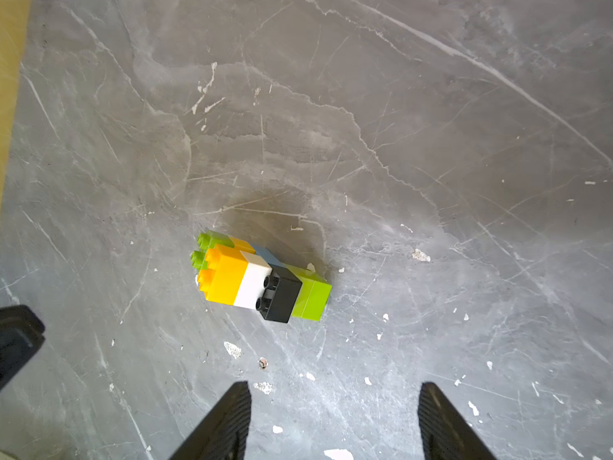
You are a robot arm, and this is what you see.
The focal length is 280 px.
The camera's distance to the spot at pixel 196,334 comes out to 31.1 cm.
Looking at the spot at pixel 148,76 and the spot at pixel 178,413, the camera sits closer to the spot at pixel 178,413.
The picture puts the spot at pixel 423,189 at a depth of 24.0 cm.
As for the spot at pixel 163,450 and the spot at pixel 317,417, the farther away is the spot at pixel 163,450.
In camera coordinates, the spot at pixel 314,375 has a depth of 25.8 cm.
